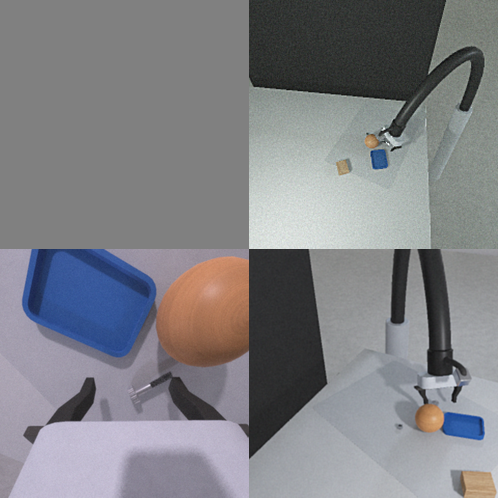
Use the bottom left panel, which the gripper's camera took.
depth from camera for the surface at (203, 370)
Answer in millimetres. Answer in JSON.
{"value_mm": 144}
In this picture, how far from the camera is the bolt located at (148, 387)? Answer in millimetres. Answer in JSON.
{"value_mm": 132}
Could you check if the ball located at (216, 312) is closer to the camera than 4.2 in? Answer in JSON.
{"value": true}
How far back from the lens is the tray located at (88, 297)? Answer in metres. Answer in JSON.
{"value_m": 0.111}
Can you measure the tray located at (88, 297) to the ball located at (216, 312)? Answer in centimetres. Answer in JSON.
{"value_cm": 9.5}
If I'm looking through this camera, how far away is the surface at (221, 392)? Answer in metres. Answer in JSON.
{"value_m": 0.155}
